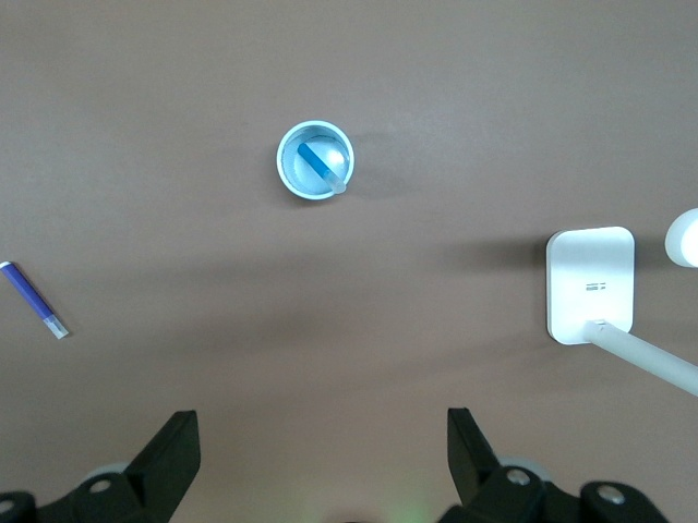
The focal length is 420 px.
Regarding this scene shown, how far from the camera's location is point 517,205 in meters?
0.593

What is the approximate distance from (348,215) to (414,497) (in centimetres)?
46.7

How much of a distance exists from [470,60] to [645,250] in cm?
36.9

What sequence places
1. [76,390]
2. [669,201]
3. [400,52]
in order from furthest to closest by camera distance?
[76,390]
[669,201]
[400,52]

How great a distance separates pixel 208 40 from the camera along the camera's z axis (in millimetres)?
551

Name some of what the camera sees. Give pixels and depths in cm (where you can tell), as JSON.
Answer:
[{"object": "blue cup", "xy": [296, 173]}, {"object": "blue marker", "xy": [320, 162], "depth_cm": 52.3}]

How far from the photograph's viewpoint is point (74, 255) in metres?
0.602

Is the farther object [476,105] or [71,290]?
[71,290]

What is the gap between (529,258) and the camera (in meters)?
0.607

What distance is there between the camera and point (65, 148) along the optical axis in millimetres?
575

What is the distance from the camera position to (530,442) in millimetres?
662

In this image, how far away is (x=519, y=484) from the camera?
0.100 meters

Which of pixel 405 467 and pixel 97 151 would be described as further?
pixel 405 467

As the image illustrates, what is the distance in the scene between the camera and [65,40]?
0.550m

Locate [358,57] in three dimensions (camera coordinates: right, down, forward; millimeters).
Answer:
(9, -273, 556)

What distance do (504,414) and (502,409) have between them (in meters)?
0.010

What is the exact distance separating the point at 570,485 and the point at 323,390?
1.416 feet

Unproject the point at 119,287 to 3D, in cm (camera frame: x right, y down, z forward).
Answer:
(-33.9, 3.5, 61.1)
